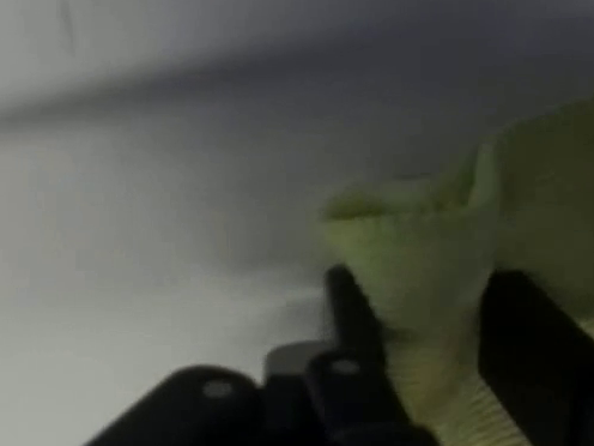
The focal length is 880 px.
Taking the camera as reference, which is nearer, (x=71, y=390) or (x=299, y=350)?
(x=299, y=350)

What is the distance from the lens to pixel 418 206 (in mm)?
162

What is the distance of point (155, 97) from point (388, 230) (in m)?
0.050

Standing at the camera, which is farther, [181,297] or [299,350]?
[181,297]

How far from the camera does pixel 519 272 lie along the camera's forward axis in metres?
0.168

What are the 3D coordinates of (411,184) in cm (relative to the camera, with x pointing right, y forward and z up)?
(2.2, 16.8, 0.7)

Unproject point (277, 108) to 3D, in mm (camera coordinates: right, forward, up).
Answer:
(-4, 164, 21)

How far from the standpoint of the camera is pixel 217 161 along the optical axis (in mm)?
166

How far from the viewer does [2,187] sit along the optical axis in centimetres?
16.4

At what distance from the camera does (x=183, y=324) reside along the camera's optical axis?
0.173m

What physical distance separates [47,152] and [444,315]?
0.079 m

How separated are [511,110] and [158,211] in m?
0.070

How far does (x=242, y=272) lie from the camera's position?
0.171 m

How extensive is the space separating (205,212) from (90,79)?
0.033 m

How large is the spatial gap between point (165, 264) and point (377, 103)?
5.1cm

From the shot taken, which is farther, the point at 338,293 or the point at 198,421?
the point at 338,293

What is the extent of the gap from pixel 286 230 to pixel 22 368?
5.9 cm

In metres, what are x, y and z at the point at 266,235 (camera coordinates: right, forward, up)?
(-0.006, 0.170, -0.002)

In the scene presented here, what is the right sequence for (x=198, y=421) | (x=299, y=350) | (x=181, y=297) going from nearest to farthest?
(x=198, y=421), (x=299, y=350), (x=181, y=297)

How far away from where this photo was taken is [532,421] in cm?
15.4

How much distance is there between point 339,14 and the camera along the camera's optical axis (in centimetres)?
16.1

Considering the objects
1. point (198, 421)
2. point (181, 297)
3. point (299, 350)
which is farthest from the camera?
point (181, 297)

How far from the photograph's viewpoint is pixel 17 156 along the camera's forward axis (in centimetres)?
16.3
